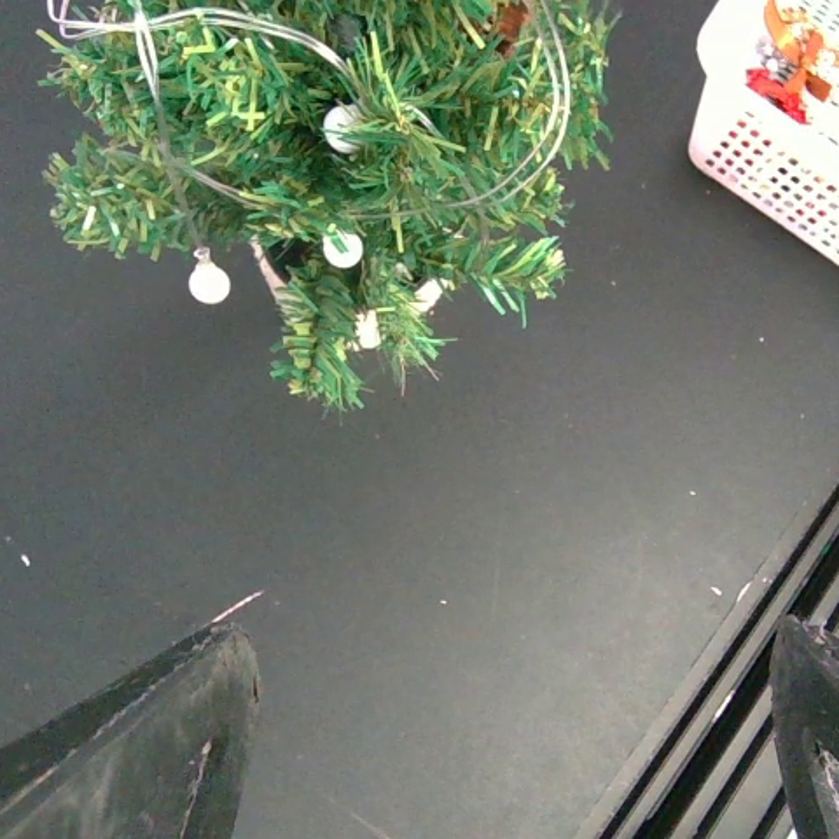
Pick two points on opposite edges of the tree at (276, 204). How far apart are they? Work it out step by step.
Real size ≈ 19.3 cm
Opposite edges: (56, 204), (563, 204)
Size in the image = 563 - 56 = 507 px
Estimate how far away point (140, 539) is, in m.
0.362
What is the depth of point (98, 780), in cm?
6.1
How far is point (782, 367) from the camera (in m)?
0.488
